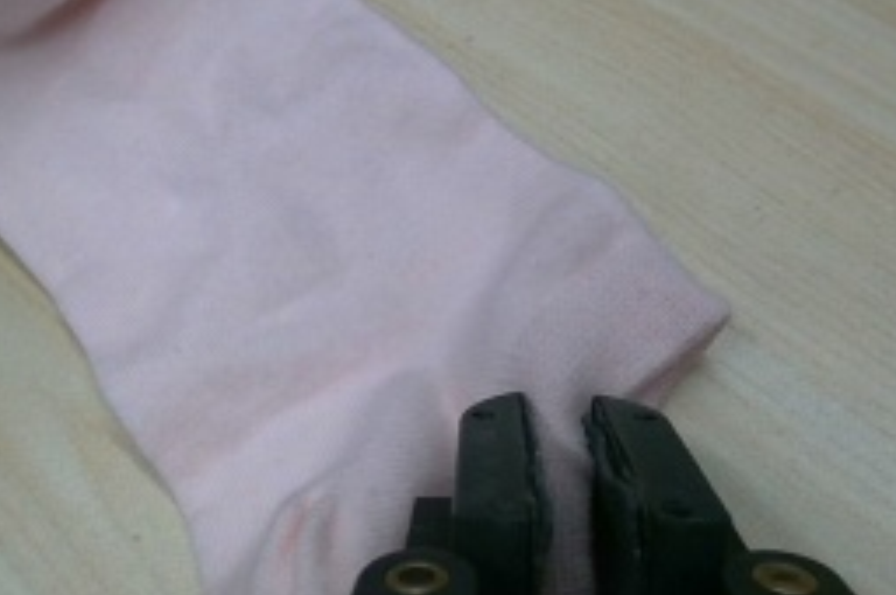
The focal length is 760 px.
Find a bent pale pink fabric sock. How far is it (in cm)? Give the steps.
Location: (327, 264)
Edges: (106, 395), (546, 158)
Size in pixels = sqrt((546 - 106)^2 + (395 - 158)^2) = 500 px
Actual size: about 7.2 cm
Depth = focal length * actual size / size in pixels = 760 * 7.2 / 500 = 10.9 cm
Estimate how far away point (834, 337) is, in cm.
12.0
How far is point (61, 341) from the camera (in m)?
0.13
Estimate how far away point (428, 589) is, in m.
0.07
